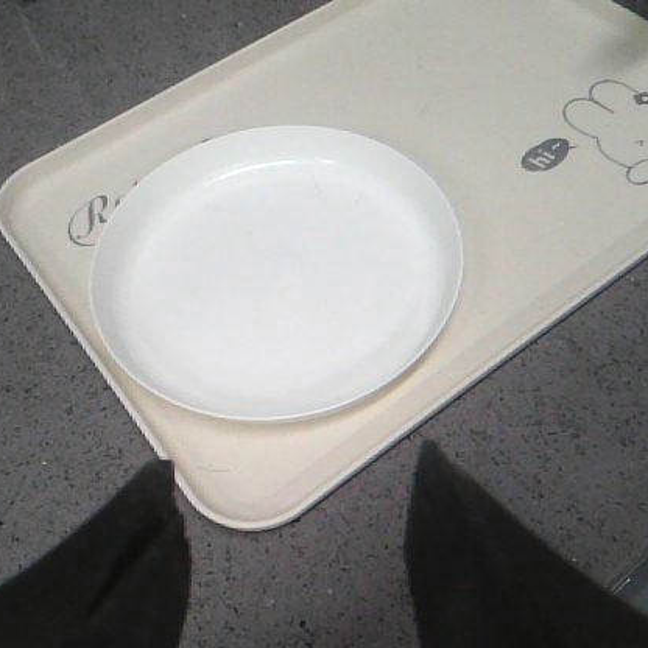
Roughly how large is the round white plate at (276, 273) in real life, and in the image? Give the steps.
True span ≈ 18.1 cm
Edges: (94, 273), (460, 273)
Span in the image = 460 - 94 = 366 px
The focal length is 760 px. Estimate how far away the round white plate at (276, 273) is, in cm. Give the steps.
Distance = focal length × true span / span in the image = 760 × 18.1 / 366 = 37.6 cm
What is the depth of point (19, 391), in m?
0.370
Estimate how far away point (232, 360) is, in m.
0.362
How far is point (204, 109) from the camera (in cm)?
46.8
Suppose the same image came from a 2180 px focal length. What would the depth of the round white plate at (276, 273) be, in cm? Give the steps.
Distance = focal length × true span / span in the image = 2180 × 18.1 / 366 = 107.8 cm
